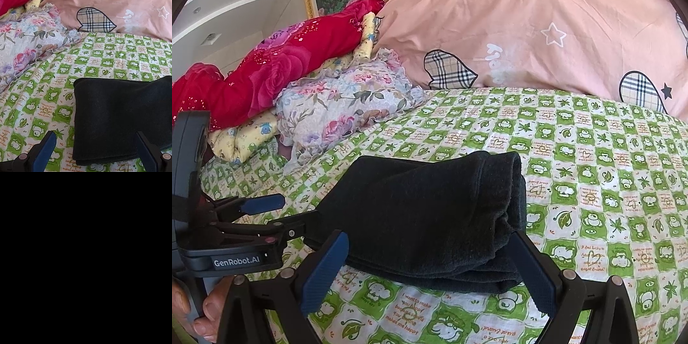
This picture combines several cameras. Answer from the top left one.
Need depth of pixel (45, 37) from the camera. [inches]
15.7 in
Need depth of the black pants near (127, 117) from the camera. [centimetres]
16.1 cm
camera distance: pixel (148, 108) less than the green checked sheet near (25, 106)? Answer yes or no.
yes
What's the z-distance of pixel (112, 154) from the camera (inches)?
5.0 in
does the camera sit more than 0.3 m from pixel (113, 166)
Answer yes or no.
no
